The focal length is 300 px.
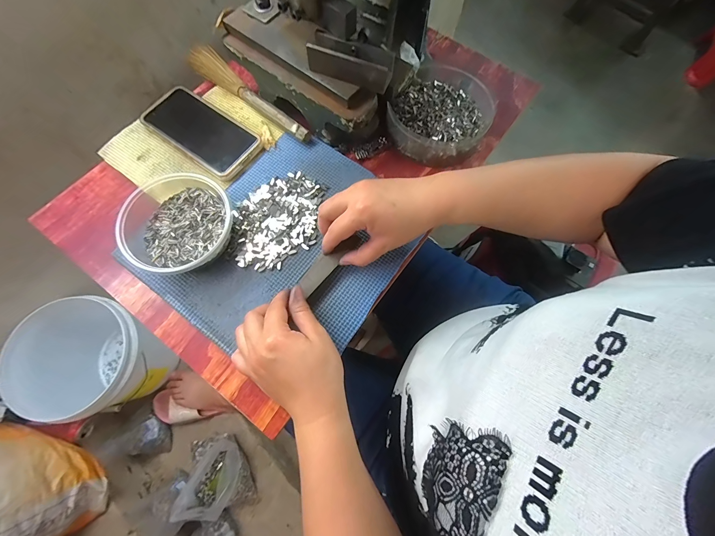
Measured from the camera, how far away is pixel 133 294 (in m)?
0.35

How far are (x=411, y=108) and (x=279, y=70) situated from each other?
0.568ft

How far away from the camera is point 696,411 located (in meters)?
0.15

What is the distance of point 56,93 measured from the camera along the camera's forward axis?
45.4 cm

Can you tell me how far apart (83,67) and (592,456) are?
744 millimetres

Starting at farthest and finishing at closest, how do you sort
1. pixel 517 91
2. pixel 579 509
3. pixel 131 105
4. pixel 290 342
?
pixel 131 105 → pixel 517 91 → pixel 290 342 → pixel 579 509

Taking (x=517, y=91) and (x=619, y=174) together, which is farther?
(x=517, y=91)

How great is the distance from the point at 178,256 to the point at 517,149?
1809mm

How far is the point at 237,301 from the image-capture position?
0.34 m

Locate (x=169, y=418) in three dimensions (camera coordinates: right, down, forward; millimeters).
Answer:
(-526, 421, 848)

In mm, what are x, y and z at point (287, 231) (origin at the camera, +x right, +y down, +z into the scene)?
(-83, -43, 359)

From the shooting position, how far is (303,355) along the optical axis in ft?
0.84

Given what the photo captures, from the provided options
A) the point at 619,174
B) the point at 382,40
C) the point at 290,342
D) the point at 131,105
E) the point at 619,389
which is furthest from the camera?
the point at 131,105

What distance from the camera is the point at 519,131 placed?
1.56 metres

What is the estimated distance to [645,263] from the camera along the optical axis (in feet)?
0.87

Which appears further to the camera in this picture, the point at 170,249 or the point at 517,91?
the point at 517,91

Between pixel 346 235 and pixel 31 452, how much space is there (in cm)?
81.8

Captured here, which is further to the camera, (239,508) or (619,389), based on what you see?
(239,508)

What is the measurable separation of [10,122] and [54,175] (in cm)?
9.4

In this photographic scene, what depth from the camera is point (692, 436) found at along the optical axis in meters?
0.15

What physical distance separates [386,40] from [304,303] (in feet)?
1.14

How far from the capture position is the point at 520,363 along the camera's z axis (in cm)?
21.6

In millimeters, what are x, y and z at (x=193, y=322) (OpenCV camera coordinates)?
(-178, 60, 328)
